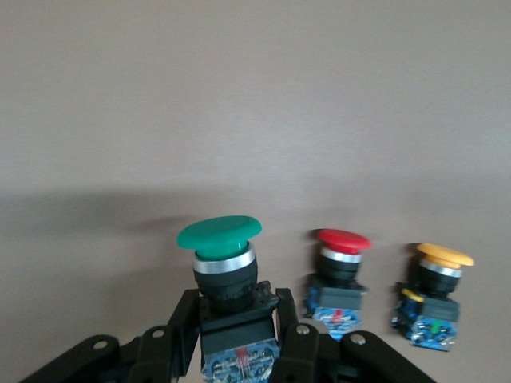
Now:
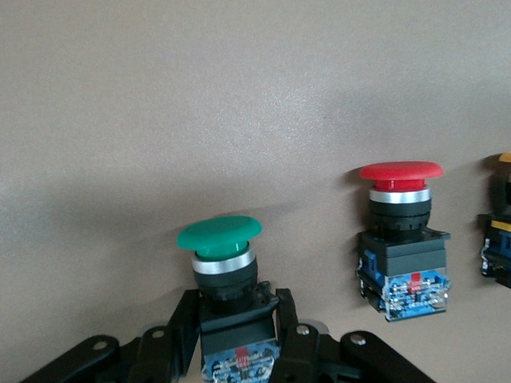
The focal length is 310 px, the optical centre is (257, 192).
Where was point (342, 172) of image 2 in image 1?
[307, 229]
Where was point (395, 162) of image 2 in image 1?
[345, 231]
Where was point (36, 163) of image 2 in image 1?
[108, 174]
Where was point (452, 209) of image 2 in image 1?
[379, 273]
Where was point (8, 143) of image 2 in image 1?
[94, 156]
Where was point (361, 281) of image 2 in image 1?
[305, 308]
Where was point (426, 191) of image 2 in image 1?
[358, 257]
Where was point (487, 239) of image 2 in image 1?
[400, 301]
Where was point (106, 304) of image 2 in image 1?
[125, 279]
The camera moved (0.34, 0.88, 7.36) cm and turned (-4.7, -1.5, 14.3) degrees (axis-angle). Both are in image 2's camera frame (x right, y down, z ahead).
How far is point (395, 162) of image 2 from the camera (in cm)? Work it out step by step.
Match in image 1: (345, 231)
Lens distortion: small
With the camera's turn undone = (345, 231) rotated by (4.7, 1.5, -14.3) degrees = (357, 182)
Parallax in x = 357 − 395 = -38 px
Pixels from centre = 357 − 257 = 100 px
Depth = (focal length × move right − pixels from centre × move ahead) / parallax = (310 × 0.34 − 100 × 7.36) / (-38) = (105.4 − 736) / (-38) = -630.6 / (-38) = 16.6 cm
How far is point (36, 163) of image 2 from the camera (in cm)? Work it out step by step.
Match in image 1: (108, 174)
Lens distortion: small
With the camera's turn undone = (108, 174) rotated by (4.7, 1.5, -14.3) degrees = (114, 185)
Parallax in x = 114 − 36 = 78 px
Pixels from centre = 114 − 257 = -143 px
Depth = (focal length × move right − pixels from centre × move ahead) / parallax = (310 × 0.34 − (-143) × 7.36) / 78 = (105.4 − (-1052.48)) / 78 = 1157.88 / 78 = 14.8 cm
